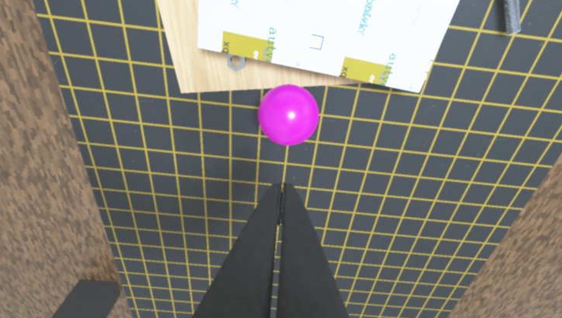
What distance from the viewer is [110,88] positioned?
34.5 cm

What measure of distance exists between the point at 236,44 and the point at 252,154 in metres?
0.147

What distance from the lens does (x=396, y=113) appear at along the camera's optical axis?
344 millimetres

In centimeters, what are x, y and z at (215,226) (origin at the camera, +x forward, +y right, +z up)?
(45.2, -10.4, -10.7)

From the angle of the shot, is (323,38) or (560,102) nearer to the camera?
(323,38)

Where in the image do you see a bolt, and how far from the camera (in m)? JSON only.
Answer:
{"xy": [511, 5], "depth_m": 0.267}

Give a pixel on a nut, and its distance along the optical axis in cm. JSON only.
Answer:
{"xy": [235, 66], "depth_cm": 31.7}

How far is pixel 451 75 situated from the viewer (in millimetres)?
318

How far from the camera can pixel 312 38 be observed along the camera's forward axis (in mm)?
272

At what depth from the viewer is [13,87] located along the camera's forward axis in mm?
1159

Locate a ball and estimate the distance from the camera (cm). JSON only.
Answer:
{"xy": [288, 115], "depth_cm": 28.2}

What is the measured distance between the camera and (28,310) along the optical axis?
6.410ft

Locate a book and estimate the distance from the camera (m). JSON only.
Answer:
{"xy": [332, 24], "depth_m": 0.265}

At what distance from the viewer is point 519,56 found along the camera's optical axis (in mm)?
304

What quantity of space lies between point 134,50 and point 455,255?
552 millimetres

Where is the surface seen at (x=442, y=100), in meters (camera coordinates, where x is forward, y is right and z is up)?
(0.333, 0.192, 0.070)

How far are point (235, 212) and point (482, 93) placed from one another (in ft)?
1.181

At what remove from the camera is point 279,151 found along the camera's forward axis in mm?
378

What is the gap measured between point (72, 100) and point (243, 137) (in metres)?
0.209
